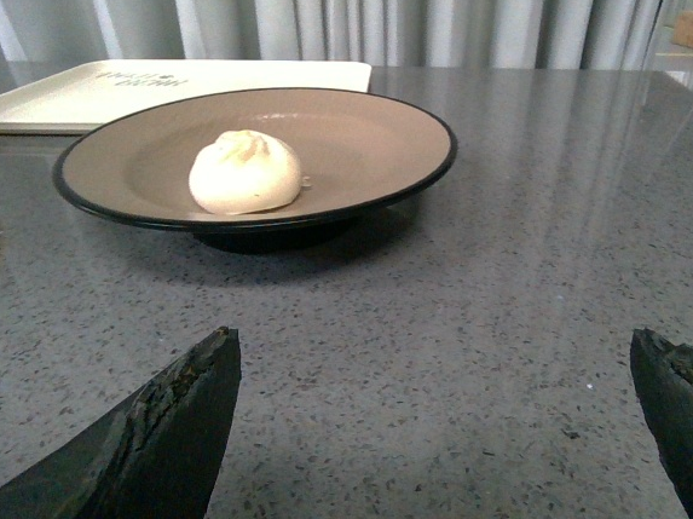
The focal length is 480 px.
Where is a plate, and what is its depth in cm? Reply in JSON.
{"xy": [359, 138], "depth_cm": 33.5}
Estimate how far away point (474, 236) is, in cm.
28.2
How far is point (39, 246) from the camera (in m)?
0.275
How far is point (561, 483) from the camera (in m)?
0.151
